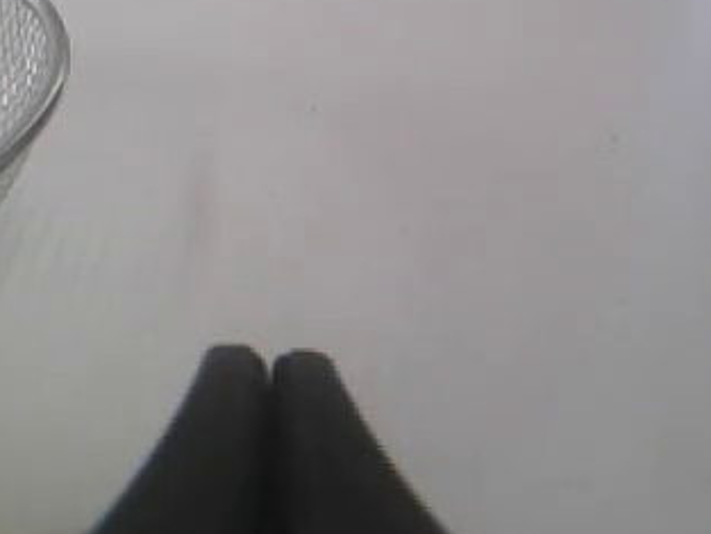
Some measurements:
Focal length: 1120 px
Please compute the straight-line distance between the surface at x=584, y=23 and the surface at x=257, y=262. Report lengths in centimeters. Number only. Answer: 20.7
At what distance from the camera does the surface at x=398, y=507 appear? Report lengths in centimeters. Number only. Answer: 8.8
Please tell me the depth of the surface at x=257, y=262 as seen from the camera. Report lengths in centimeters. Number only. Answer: 36.5
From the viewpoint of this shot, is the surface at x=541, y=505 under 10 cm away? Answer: no
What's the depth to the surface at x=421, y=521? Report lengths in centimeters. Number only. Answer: 8.7
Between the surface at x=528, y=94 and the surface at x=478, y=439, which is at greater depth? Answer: surface at x=528, y=94
